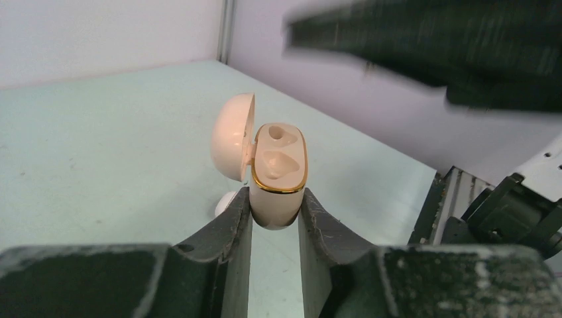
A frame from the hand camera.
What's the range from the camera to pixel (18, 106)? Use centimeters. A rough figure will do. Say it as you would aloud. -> Forty-eight centimetres
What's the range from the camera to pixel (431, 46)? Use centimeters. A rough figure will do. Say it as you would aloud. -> Eight centimetres
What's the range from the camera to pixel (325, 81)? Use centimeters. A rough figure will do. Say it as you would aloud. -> Seventy-five centimetres
